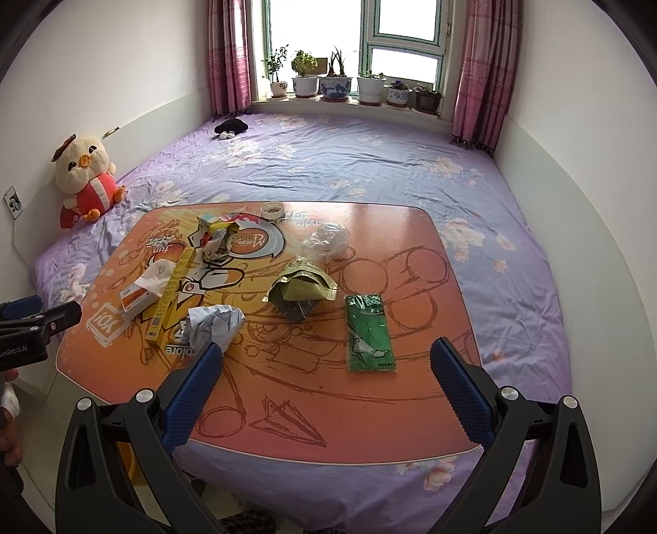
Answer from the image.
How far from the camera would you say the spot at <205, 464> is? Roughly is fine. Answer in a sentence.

Measured from the camera, the spot at <205, 464> is 32 centimetres away.

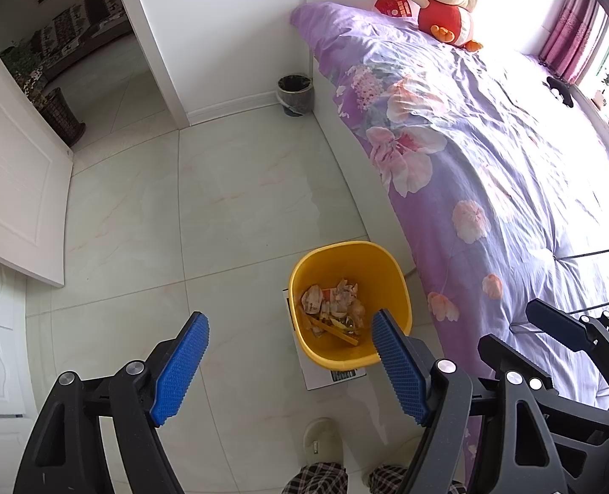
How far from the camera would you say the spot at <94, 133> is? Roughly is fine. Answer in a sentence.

Measured from the camera, the spot at <94, 133> is 115 centimetres away.

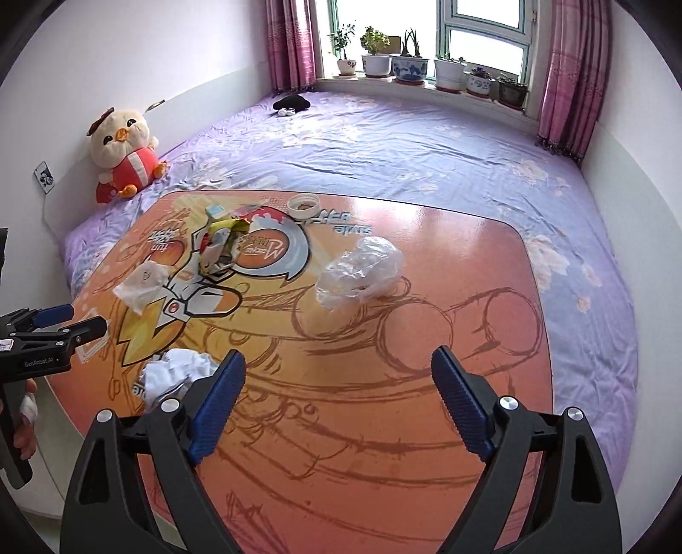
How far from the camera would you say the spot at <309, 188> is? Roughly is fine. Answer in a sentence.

Measured from the camera, the spot at <309, 188> is 77 centimetres away.

